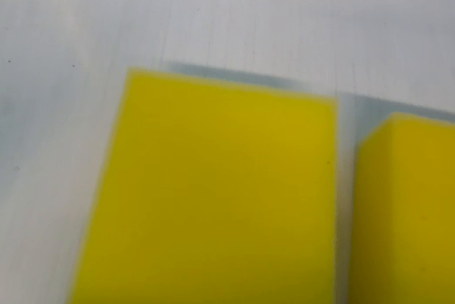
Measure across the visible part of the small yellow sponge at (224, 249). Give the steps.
Actual size: about 6.7 cm
Opposite edges: (88, 227), (333, 267)
Size in pixels = sqrt((333 - 88)^2 + (267 - 227)^2) = 248 px
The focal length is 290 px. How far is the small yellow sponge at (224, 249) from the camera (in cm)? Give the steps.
Distance from the camera = focal length * actual size / size in pixels = 290 * 6.7 / 248 = 7.8 cm
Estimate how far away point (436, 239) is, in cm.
8.4
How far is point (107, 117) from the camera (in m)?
0.126
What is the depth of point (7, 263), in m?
0.108
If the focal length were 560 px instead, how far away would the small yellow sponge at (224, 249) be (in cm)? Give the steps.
Distance from the camera = focal length * actual size / size in pixels = 560 * 6.7 / 248 = 15.1 cm
